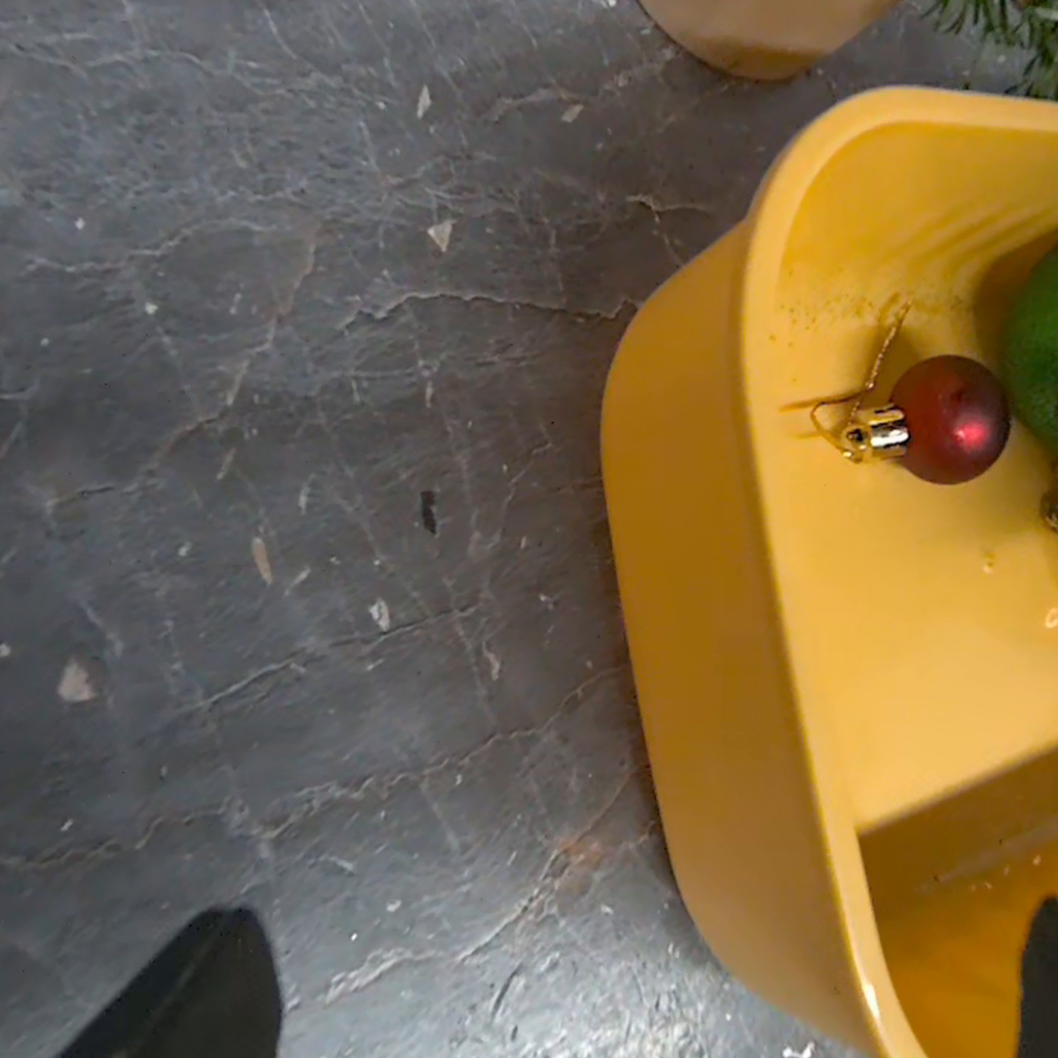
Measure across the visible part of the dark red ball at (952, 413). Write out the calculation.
Real span ~ 2.8 cm
Edges: (943, 355), (963, 481)
Span in the image = sqrt((963 - 943)**2 + (481 - 355)**2) = 128 px
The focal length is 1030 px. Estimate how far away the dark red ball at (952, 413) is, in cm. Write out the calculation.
Distance = focal length * real span / span in the image = 1030 * 2.8 / 128 = 22.5 cm
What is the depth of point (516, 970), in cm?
18.1
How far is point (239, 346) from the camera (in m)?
0.172
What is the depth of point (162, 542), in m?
0.161
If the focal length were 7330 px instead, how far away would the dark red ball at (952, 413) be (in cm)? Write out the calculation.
Distance = focal length * real span / span in the image = 7330 * 2.8 / 128 = 160.3 cm
